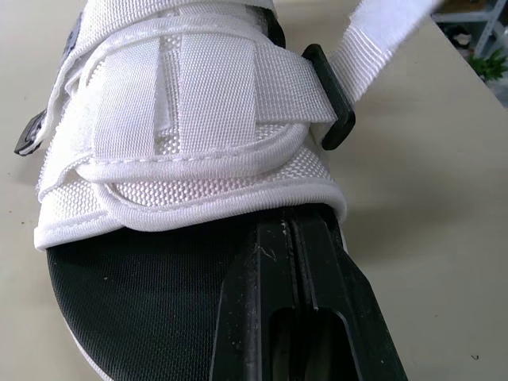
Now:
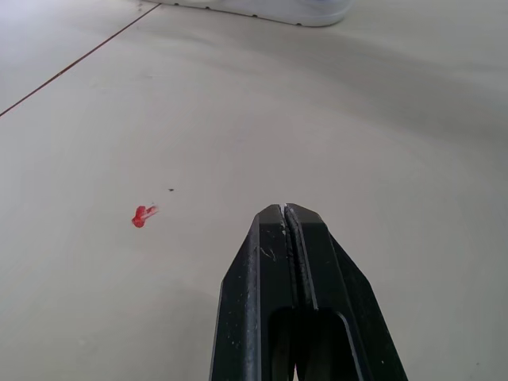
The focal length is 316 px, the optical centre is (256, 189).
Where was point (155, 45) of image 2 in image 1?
out of view
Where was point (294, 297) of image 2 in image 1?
on the gripper
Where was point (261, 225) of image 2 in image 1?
on the gripper
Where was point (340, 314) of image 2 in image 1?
on the gripper
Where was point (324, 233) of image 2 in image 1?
on the gripper
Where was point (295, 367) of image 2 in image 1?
on the gripper
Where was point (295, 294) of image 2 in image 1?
on the gripper
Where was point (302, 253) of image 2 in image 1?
on the gripper
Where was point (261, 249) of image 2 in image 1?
on the gripper
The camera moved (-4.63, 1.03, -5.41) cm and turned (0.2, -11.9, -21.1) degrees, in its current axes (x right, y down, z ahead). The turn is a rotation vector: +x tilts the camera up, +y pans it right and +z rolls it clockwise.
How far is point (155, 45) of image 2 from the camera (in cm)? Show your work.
In image 1: out of view, so can't triangulate
Depth by eye ≈ 26.1 cm
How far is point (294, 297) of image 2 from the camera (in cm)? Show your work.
In image 1: it moves with the camera, so can't triangulate
Depth by eye ≈ 6.1 cm
